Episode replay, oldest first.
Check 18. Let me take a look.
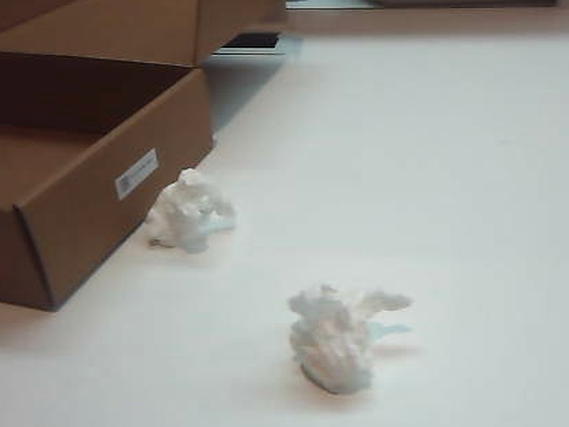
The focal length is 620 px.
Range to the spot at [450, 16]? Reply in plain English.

The spot at [450, 16] sits about 69.4 centimetres away.

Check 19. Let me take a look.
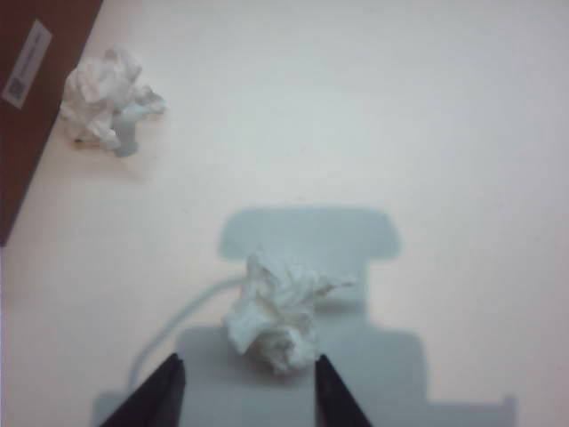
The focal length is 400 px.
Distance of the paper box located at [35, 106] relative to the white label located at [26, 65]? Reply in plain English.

I get 2.1 centimetres.

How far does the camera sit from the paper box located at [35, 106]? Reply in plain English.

20.4 centimetres or so.

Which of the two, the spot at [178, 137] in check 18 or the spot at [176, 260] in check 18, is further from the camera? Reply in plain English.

The spot at [178, 137] in check 18, I'd say.

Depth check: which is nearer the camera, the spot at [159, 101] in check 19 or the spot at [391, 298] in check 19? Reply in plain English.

Pretty sure it's the spot at [391, 298] in check 19.

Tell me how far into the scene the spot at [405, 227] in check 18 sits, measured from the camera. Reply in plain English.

Maybe 36.4 centimetres.

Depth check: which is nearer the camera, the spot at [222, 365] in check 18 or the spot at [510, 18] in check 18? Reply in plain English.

That's the spot at [222, 365] in check 18.

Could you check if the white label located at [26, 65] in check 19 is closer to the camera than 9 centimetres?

no

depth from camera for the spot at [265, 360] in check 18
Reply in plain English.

The camera is 28.6 centimetres from the spot at [265, 360] in check 18.

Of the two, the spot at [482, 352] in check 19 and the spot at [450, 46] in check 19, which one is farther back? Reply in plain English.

Looks like the spot at [450, 46] in check 19.

